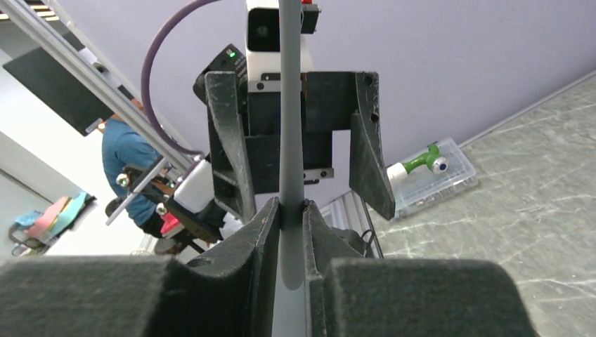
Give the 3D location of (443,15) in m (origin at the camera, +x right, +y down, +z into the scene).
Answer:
(0.285, -0.311, 0.618)

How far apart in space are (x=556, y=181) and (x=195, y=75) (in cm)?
74.1

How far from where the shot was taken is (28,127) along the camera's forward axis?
254.2 cm

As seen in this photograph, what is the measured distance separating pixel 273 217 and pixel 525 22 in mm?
772

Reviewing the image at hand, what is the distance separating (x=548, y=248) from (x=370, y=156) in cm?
41.5

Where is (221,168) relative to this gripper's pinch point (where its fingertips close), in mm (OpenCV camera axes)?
(-57, -17, 86)

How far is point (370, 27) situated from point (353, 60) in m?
0.07

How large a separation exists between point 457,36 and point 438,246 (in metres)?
0.44

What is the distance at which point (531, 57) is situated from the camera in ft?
2.19

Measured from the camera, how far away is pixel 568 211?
476mm

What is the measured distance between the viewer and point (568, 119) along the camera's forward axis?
1.956 feet

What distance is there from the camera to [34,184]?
2688 millimetres

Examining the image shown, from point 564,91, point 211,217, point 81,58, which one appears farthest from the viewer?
point 564,91

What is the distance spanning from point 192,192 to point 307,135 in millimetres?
283

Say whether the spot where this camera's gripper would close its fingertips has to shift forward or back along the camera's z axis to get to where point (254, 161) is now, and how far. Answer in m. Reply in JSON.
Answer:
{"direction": "forward", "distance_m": 0.105}

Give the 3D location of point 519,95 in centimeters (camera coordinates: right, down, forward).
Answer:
(51.0, -16.9, 71.4)

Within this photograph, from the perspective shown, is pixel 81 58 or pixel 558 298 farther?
pixel 81 58

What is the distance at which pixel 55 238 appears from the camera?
97.25 inches

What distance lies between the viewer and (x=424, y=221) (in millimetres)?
629

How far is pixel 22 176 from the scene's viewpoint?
8.672 feet

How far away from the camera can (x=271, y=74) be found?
253 millimetres

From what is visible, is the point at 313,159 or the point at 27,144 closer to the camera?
the point at 313,159

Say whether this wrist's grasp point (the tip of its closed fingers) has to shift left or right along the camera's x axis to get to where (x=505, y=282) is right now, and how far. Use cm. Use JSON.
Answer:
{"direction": "right", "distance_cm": 2.7}

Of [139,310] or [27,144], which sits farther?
[27,144]

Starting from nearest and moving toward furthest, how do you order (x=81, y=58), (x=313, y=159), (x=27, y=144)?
(x=313, y=159) < (x=81, y=58) < (x=27, y=144)

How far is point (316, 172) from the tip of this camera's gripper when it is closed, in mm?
130

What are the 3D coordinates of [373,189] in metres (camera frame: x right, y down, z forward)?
(0.052, 0.016, 0.226)
